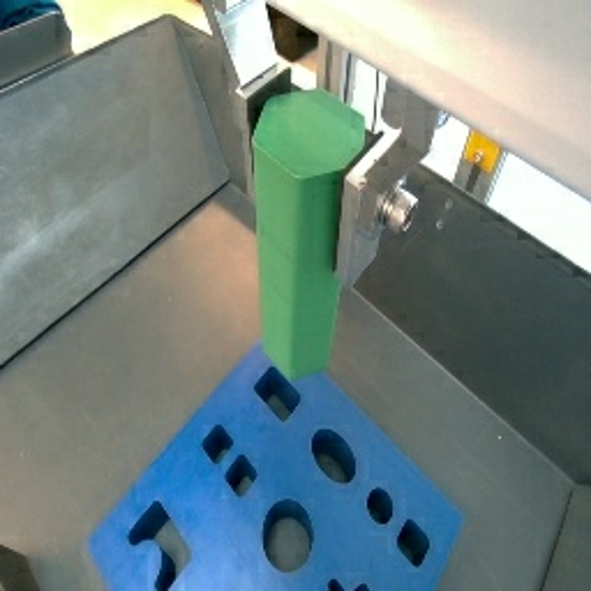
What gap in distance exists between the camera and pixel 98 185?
1.598 ft

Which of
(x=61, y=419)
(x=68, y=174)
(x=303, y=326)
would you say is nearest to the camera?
(x=303, y=326)

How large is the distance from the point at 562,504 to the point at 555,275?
0.181 m

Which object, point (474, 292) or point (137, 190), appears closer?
point (474, 292)

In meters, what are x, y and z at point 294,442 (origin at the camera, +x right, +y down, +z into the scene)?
(0.005, 0.103, 0.336)

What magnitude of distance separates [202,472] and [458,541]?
0.248m

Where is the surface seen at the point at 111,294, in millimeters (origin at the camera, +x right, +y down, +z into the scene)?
(-237, -1, 479)

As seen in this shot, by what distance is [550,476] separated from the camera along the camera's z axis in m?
0.370

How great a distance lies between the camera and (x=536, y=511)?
355 millimetres

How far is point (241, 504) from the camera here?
309mm

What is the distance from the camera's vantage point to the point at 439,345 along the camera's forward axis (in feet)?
1.388

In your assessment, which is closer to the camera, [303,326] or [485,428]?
[303,326]

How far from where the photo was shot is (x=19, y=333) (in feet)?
1.428

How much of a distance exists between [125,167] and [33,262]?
0.492 feet

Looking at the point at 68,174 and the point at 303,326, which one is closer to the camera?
the point at 303,326

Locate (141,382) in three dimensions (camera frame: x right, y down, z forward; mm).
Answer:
(-171, 76, 418)

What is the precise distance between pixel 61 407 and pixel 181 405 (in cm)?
13.5

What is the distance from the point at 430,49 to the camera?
0.071 meters

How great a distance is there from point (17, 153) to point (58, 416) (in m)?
0.248

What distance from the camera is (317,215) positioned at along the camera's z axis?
12.1cm

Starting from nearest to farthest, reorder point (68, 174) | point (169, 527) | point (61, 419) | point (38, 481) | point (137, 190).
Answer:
point (169, 527) → point (38, 481) → point (61, 419) → point (68, 174) → point (137, 190)

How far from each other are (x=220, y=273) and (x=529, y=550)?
41.4 centimetres

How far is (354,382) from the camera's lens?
421 mm
